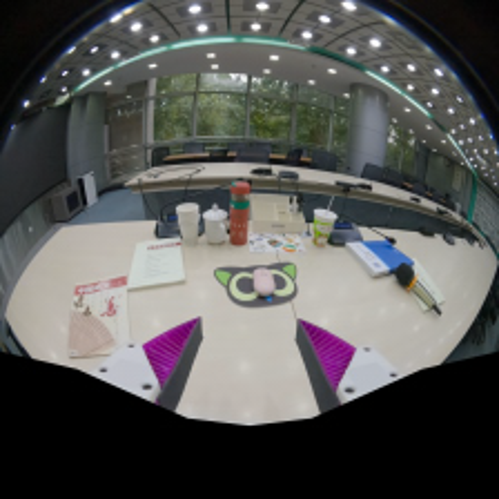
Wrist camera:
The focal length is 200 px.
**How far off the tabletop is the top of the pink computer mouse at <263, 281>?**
3.1cm.

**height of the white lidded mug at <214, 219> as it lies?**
12.3cm.

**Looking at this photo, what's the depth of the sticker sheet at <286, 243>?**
73.7cm.

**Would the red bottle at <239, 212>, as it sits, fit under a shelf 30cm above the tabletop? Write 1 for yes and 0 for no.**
1

